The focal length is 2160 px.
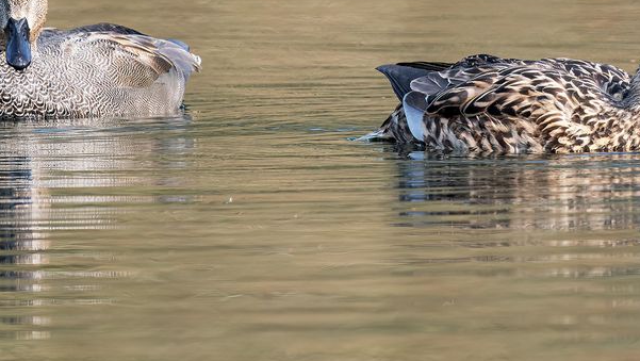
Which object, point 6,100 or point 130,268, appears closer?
point 130,268

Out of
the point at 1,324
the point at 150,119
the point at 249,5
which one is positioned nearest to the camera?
the point at 1,324

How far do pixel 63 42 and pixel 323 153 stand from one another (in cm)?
380

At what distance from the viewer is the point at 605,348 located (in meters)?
8.73

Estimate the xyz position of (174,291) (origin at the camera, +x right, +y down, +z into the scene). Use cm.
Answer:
(-65, 50, 971)

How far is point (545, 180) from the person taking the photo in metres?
12.3

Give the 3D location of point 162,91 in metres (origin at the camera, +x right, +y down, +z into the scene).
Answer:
(-1.19, -0.68, 16.38)

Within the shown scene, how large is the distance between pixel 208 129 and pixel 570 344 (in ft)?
21.2

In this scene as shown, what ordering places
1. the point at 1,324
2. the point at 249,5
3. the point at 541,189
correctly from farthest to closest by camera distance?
the point at 249,5, the point at 541,189, the point at 1,324

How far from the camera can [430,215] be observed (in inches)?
447

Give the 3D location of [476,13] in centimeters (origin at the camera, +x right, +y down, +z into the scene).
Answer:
(148, -158, 2043)

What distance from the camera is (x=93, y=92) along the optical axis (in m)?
16.1

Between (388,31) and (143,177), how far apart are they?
7.14m

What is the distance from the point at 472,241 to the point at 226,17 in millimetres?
10281

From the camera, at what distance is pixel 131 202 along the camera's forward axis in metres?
11.9

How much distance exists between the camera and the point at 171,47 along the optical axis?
17.3m

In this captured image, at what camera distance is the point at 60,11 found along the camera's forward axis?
21390mm

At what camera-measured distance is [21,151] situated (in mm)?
14130

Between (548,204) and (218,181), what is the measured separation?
2.09 meters

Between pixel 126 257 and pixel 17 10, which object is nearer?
pixel 126 257

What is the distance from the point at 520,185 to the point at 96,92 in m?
4.84

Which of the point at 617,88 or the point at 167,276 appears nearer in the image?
the point at 167,276

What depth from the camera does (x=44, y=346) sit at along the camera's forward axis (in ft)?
29.2
